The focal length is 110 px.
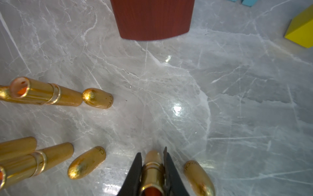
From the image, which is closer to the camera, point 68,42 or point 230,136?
point 230,136

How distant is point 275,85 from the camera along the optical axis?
0.13 meters

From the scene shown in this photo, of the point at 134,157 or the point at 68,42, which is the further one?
the point at 68,42

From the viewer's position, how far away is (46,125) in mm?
138

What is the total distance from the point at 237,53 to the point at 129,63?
0.458 ft

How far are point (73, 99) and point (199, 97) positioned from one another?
0.482 ft

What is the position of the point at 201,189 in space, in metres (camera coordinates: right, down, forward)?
(0.039, 0.070, 0.088)

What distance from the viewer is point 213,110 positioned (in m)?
0.13

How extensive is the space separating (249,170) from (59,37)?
11.25 inches

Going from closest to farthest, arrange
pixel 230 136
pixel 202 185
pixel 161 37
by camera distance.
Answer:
pixel 202 185
pixel 230 136
pixel 161 37

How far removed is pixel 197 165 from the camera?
0.11 m

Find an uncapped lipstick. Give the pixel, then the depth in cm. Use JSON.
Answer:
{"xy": [152, 171], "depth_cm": 7.3}

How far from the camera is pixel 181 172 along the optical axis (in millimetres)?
121

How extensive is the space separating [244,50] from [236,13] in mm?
50

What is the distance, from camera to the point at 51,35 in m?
0.16

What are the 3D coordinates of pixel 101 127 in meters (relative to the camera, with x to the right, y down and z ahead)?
(-0.063, 0.036, 0.134)

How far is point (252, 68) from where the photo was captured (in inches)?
5.32

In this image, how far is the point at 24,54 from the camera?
0.509 ft
